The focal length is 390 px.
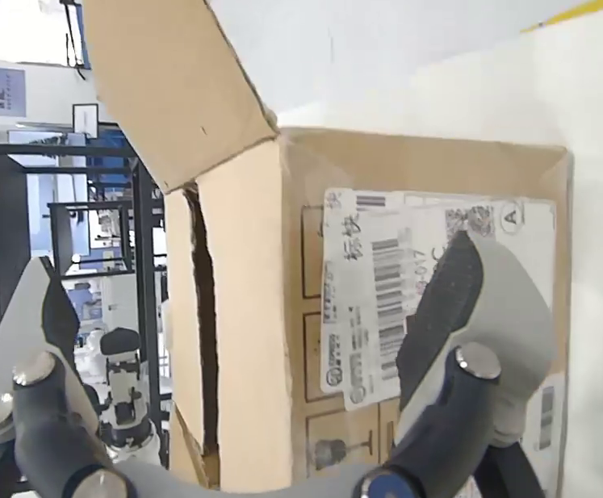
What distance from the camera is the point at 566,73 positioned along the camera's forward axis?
0.643 ft

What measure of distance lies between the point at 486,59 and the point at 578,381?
187 millimetres

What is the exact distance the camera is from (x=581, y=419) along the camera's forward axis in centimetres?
21.1

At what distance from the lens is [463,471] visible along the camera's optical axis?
0.07m

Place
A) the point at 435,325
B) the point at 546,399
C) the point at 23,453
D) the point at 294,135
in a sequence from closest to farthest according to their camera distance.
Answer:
the point at 23,453, the point at 435,325, the point at 294,135, the point at 546,399

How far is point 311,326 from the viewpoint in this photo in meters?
0.15

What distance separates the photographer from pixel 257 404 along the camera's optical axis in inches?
6.82

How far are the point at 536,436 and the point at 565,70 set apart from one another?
0.19m

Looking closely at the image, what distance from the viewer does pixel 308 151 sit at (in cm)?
14.0

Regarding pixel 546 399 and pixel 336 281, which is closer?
pixel 336 281

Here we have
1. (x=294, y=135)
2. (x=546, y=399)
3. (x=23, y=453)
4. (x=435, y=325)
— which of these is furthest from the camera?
(x=546, y=399)

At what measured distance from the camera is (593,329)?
0.20 meters

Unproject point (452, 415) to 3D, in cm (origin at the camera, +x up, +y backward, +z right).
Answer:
(-2.9, -7.1, 2.5)

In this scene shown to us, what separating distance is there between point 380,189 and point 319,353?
0.223ft

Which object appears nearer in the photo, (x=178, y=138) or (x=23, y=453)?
(x=23, y=453)

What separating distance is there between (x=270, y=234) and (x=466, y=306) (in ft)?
0.26

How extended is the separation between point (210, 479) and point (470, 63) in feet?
1.22

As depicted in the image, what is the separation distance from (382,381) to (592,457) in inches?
5.03

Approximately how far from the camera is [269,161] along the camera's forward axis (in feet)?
0.47

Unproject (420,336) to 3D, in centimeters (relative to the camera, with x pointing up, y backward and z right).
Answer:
(-2.1, -9.5, 2.7)

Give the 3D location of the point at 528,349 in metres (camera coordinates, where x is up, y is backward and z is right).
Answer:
(-0.020, -0.081, 0.044)

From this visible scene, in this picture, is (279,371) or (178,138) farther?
(178,138)

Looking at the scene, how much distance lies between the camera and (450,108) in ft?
0.87
